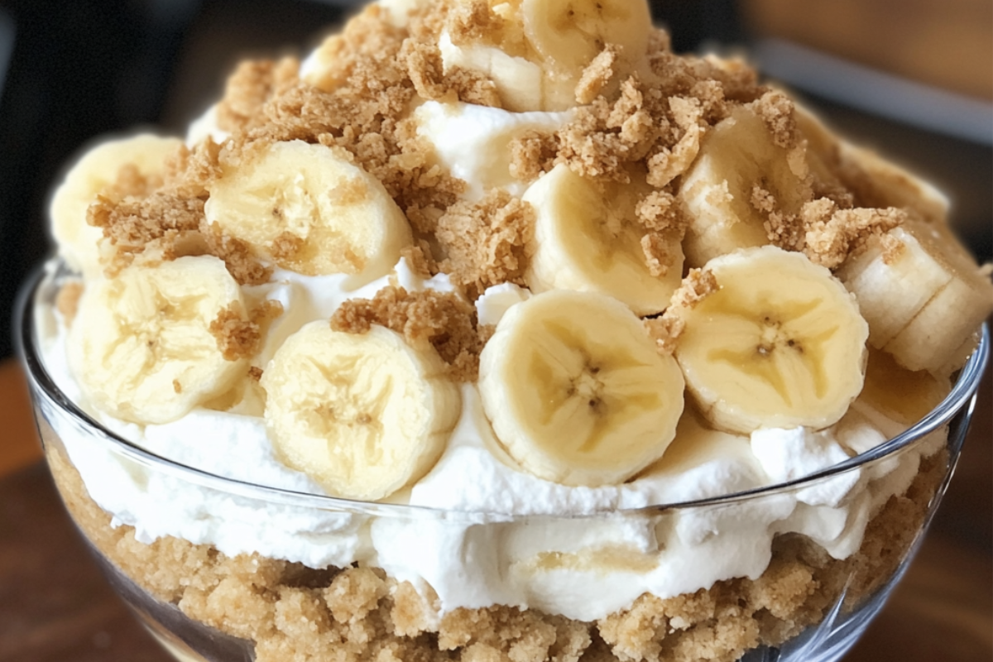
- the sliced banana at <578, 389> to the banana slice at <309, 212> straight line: 5.8 cm.
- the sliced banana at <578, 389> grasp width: 3.2 cm.
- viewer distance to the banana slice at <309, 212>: 25.5 cm.
